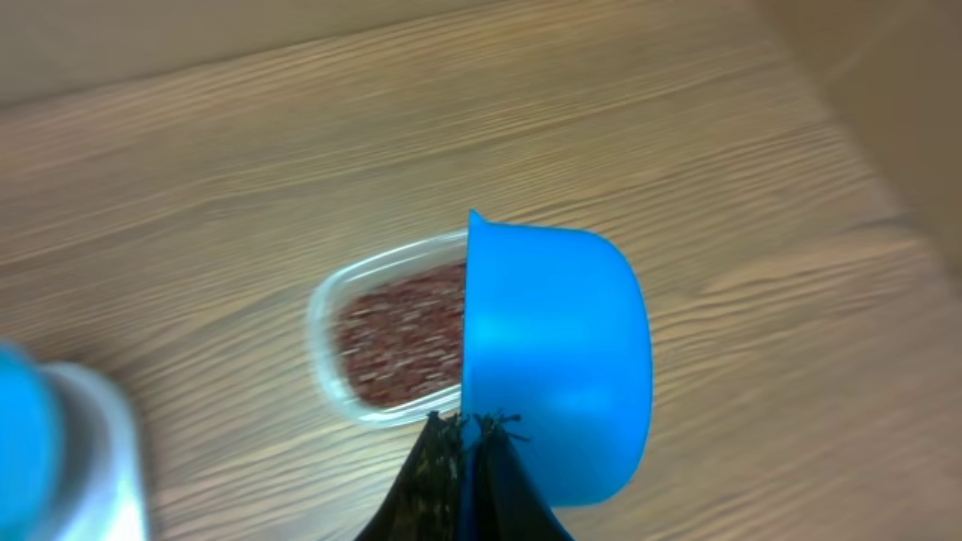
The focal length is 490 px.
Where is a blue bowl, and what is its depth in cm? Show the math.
Location: (556, 317)
Endpoints: (464, 357), (650, 364)
Apparent span = √((650 − 464)² + (364 − 357)²) = 186 px
Actual span ≈ 3.7 cm
Distance = focal length × actual span ÷ apparent span = 490 × 3.7 ÷ 186 = 9.7 cm
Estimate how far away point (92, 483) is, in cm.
31.1
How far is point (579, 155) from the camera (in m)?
0.483
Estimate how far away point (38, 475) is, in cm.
31.3
